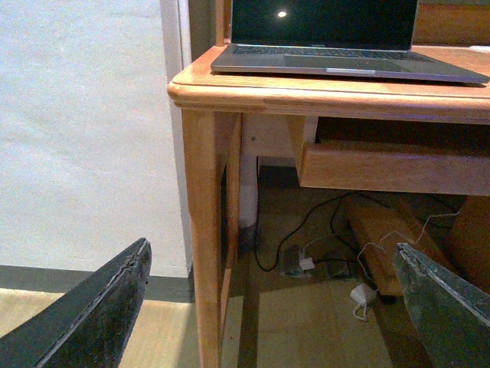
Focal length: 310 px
<question>Do I correct left or right to get aligned with the desk leg at (208,130)?
(A) left
(B) right</question>
<answer>A</answer>
<question>Given the gripper's current pointing direction, how far ahead of the fingertips is the desk leg at (208,130)?
(A) 9.5 inches
(B) 18.4 inches
(C) 35.3 inches</question>
<answer>A</answer>
